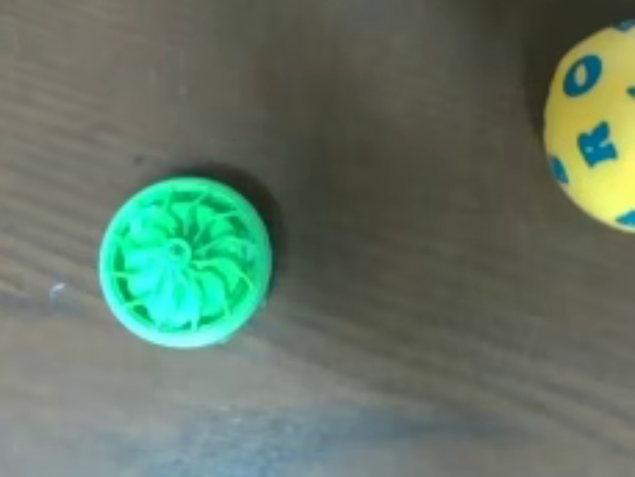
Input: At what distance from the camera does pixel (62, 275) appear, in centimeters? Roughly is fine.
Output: 30 centimeters.
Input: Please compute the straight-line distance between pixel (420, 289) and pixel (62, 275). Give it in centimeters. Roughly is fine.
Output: 12 centimeters.
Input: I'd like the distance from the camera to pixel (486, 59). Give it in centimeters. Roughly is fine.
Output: 31 centimeters.
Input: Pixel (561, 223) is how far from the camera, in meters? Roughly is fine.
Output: 0.30 meters.
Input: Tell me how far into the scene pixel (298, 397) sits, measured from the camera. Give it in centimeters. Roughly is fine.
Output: 29 centimeters.
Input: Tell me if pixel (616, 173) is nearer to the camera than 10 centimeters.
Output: No.
